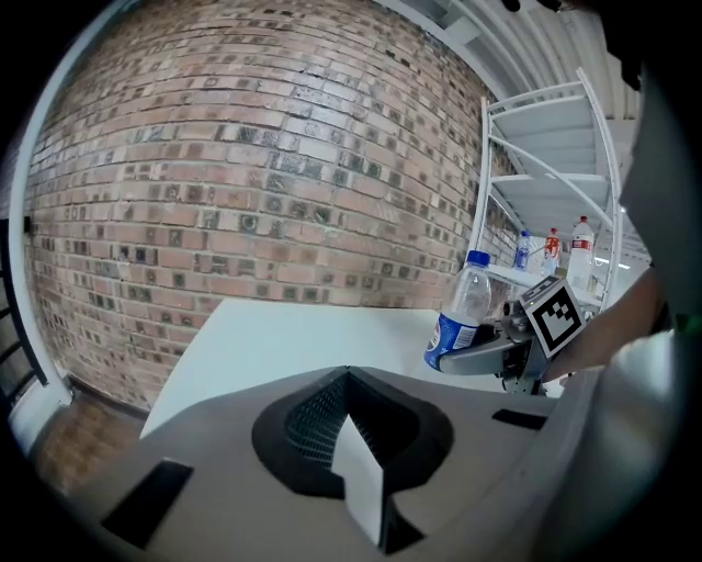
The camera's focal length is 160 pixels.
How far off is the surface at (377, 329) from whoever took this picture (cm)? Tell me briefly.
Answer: In this image, the depth of the surface at (377, 329) is roughly 46.0 cm.
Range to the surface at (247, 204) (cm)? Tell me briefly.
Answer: The estimated depth of the surface at (247, 204) from the camera is 37.5 cm.
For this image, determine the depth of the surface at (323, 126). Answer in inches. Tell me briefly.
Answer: From the viewpoint of this photo, the surface at (323, 126) is 15.0 in away.
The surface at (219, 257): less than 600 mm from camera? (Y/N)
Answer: Y
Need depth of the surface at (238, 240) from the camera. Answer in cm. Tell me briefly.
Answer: The surface at (238, 240) has a depth from the camera of 38.9 cm.
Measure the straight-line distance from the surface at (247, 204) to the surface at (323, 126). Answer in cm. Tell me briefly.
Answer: As the crow flies, the surface at (247, 204) to the surface at (323, 126) is 31.5 cm.
